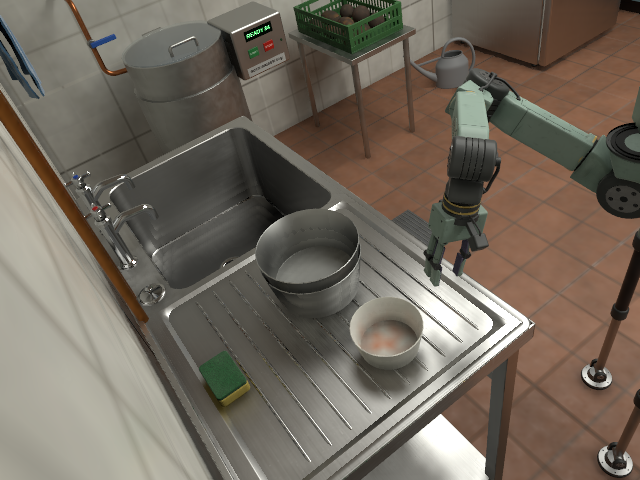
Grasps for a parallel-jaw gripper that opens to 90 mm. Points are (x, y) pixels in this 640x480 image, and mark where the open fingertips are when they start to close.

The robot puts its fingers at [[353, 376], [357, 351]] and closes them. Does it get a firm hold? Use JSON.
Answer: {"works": false, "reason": "slips"}

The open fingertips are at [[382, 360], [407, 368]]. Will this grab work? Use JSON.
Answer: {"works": false, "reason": "slips"}

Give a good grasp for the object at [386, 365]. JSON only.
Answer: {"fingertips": [[391, 376], [392, 351]]}

